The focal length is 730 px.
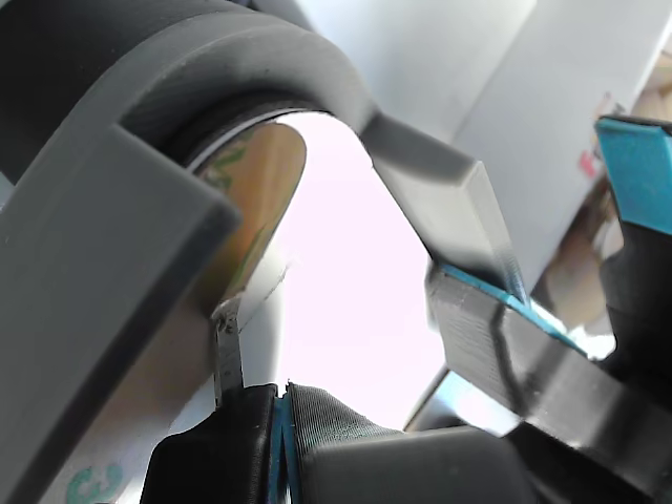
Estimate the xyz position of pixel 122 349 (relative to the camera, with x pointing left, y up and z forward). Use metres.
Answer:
(0.024, -0.008, 0.072)

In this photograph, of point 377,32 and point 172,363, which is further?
point 377,32

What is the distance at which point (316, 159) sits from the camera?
4.21 inches

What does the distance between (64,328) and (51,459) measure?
15 mm

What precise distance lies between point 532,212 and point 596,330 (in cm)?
10.2

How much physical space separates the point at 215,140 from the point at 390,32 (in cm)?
20.2

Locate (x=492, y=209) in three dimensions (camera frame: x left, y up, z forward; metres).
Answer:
(-0.026, 0.011, 0.130)

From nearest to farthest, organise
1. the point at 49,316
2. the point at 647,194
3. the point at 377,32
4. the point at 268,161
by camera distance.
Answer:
the point at 49,316 < the point at 268,161 < the point at 647,194 < the point at 377,32

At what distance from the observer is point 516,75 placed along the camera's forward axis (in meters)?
0.343

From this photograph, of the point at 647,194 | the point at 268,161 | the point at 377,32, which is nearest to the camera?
the point at 268,161

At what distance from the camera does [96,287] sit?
74mm

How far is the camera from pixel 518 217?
0.327m

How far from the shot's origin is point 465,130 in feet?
1.149

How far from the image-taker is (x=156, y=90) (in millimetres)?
87

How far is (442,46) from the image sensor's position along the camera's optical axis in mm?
307

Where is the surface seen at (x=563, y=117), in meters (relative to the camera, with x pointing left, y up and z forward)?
(-0.103, 0.073, 0.327)

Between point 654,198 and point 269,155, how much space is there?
0.109m

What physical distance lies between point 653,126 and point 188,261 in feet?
0.402

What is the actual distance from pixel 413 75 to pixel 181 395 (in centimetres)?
22.4

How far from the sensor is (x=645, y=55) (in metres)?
0.313

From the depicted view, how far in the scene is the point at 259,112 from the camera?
9.6cm

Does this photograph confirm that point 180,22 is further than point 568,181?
No
